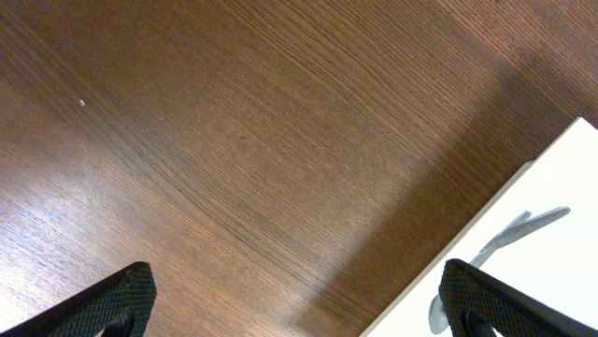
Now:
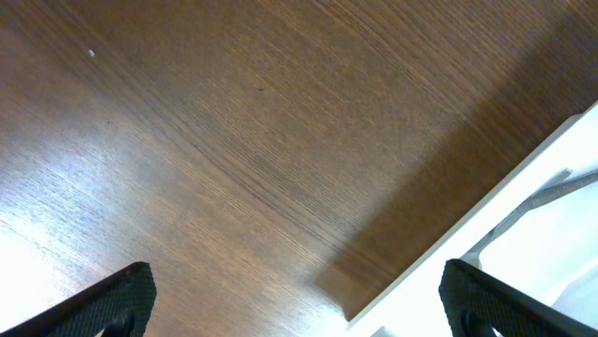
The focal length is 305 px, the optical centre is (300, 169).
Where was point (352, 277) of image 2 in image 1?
[334, 317]
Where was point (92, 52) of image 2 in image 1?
[82, 102]
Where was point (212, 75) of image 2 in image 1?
[197, 124]
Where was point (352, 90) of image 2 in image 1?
[329, 138]
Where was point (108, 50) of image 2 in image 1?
[99, 100]
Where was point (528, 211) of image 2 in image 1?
[496, 249]
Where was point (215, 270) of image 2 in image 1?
[197, 312]
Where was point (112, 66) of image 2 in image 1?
[102, 115]
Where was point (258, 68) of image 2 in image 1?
[241, 118]
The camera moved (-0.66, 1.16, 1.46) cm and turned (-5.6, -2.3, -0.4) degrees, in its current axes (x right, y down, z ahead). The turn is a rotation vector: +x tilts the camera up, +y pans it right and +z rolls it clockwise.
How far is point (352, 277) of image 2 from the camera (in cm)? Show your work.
Same point in image 1: (334, 317)
Lens distortion: small
With the camera's turn undone = (334, 317) rotated by (5.6, 2.3, 0.4) degrees = (344, 283)
Disparity in x = 344 − 352 = -8 px, too small to triangulate
Depth ≈ 30.4 cm
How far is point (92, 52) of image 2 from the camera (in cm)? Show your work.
Same point in image 1: (82, 102)
Lens distortion: small
With the camera's turn undone = (82, 102) rotated by (5.6, 2.3, 0.4) degrees = (95, 71)
Disparity in y = 71 − 52 = 19 px
Pixels from centre = 71 − 169 = -98 px
Depth = (focal length × move down − pixels from centre × move ahead) ÷ disparity = (305 × 1.16 − (-98) × 1.46) ÷ 19 = (353.8 − (-143.08)) ÷ 19 = 496.88 ÷ 19 = 26.2 cm
